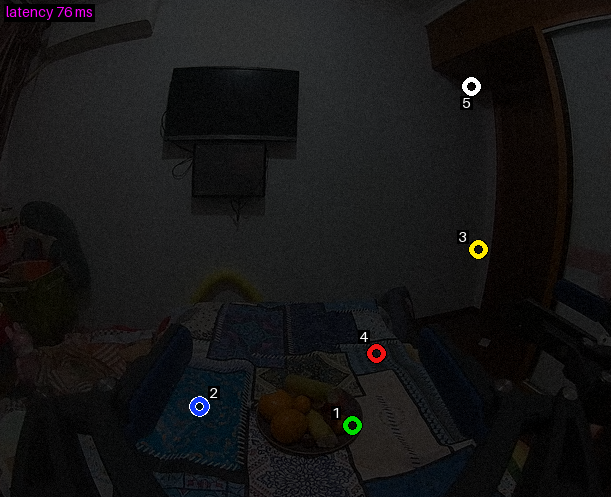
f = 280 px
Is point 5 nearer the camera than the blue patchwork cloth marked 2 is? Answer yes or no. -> No
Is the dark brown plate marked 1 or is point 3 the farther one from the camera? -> point 3
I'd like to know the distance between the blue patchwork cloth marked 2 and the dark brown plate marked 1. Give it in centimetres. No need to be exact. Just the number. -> 29
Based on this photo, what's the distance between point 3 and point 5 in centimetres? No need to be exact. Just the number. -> 144
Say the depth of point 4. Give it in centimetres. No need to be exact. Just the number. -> 69
